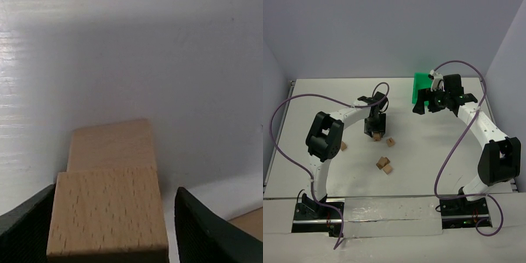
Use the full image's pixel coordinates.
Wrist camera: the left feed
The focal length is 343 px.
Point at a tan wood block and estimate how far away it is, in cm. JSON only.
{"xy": [108, 212], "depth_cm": 8.9}
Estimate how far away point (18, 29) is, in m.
0.106
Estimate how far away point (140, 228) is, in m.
0.085
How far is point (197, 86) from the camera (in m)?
0.121
